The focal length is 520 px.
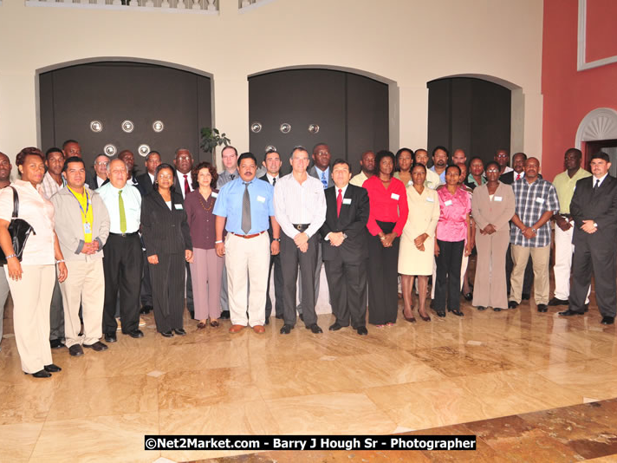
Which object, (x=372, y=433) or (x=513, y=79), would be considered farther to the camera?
(x=513, y=79)

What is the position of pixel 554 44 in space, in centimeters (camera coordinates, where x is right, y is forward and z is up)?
(536, 1145, 408)

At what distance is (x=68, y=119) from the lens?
10017 mm

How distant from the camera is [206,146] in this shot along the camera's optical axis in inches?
390

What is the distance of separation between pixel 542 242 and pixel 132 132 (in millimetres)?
7846

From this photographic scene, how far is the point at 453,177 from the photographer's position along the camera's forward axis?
18.6 feet

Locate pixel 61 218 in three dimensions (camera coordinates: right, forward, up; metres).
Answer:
(-2.12, 4.39, 0.12)

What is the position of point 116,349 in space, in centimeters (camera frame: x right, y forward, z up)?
(-175, 466, -108)

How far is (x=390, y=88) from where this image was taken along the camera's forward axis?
11.2m

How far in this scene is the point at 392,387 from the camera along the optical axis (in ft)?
12.5

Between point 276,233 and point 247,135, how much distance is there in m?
5.22

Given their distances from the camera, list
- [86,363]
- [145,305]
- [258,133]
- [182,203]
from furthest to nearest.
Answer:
[258,133]
[145,305]
[182,203]
[86,363]

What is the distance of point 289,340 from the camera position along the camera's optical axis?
16.2 feet

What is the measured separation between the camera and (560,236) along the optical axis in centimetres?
635

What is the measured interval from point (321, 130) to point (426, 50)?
2.75m

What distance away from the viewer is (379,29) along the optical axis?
10.6 metres

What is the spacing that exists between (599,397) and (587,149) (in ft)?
28.1

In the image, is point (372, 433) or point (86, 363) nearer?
point (372, 433)

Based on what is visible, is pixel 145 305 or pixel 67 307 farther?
pixel 145 305

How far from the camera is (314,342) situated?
15.9 ft

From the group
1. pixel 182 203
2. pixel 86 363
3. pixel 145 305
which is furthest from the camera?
pixel 145 305

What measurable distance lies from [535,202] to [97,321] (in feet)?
16.0

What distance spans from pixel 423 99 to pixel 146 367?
8696 mm
